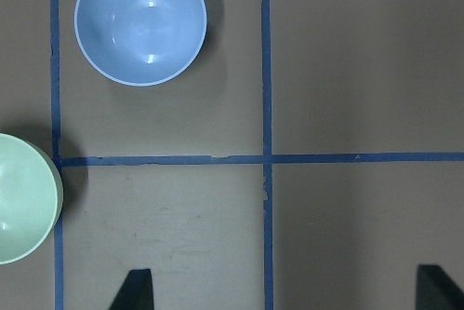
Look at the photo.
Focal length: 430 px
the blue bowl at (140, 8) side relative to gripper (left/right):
left
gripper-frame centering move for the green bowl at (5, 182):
0.29m left and 0.05m down
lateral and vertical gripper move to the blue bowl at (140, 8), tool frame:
0.14m left and 0.15m up
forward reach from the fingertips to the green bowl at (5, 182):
0.32m
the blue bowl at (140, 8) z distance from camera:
0.49m
